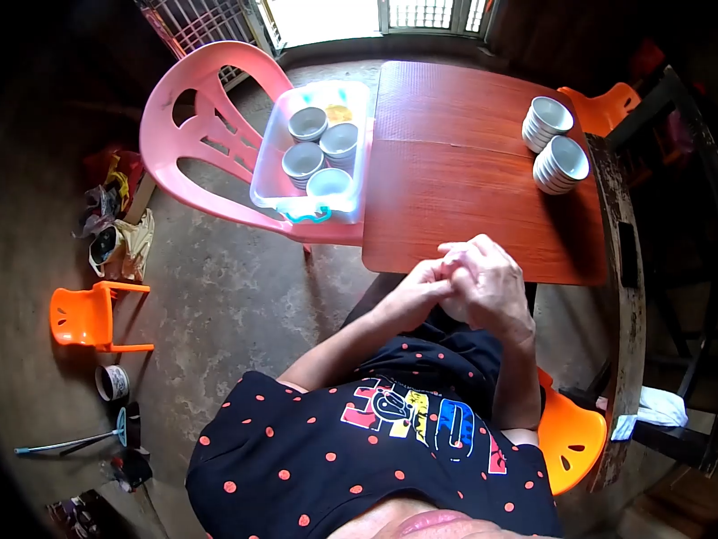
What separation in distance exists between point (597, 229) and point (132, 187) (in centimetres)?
200.9

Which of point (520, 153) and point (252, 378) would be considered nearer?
point (252, 378)

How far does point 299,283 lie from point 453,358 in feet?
2.64

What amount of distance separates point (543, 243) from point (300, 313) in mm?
911

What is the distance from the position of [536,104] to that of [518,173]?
17.0 cm

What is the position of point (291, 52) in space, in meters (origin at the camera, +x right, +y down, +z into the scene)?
(-0.429, -1.277, 1.227)

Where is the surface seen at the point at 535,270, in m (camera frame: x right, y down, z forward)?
(0.360, 0.003, 0.481)

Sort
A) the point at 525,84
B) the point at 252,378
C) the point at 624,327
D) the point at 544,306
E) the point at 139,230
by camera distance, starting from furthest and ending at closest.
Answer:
the point at 139,230
the point at 544,306
the point at 525,84
the point at 624,327
the point at 252,378

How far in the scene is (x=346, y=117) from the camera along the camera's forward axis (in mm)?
658

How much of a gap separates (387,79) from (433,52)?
0.99 m

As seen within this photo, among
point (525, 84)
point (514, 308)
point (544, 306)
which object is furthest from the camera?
point (544, 306)

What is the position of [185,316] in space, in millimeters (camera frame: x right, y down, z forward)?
(-859, 227, 1153)

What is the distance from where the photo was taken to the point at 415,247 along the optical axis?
0.52 m

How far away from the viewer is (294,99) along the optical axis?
59.9 centimetres

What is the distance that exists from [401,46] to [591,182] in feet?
4.24

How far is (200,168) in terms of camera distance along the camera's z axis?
49.53 inches

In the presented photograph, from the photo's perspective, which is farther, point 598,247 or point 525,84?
point 525,84

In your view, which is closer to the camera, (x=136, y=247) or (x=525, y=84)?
(x=525, y=84)

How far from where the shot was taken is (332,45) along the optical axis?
1.18 meters

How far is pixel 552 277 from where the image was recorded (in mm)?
475

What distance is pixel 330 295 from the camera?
3.604ft

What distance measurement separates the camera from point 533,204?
496 millimetres

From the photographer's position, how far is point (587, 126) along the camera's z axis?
0.77 m
